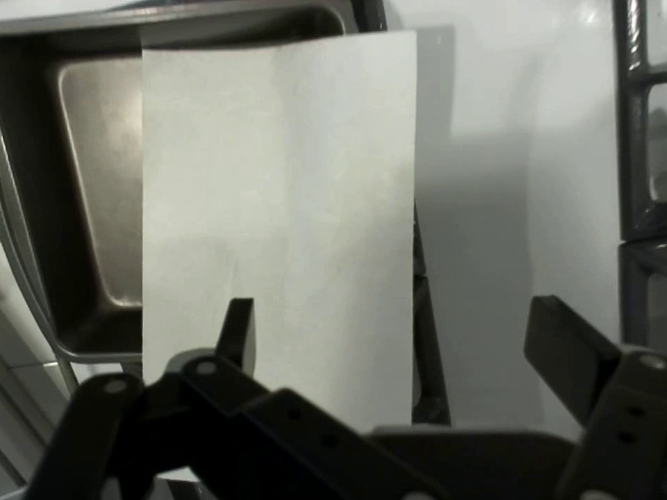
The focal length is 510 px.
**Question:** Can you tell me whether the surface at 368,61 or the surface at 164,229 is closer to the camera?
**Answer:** The surface at 368,61.

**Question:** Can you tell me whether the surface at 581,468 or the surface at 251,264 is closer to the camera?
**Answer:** The surface at 581,468.

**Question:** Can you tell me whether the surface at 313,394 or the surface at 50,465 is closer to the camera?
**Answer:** The surface at 50,465.

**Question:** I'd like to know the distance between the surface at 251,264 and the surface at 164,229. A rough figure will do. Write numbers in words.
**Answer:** Sixty-one millimetres.

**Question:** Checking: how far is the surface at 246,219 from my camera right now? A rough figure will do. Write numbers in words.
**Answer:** Three hundred twenty-two millimetres.

